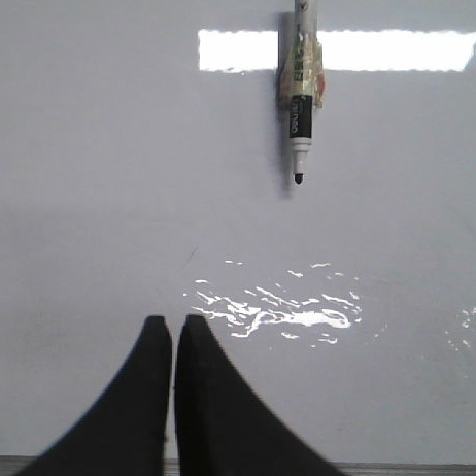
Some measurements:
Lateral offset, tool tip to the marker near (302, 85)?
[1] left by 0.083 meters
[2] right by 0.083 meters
2
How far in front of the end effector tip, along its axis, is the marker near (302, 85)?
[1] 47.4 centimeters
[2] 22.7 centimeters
2
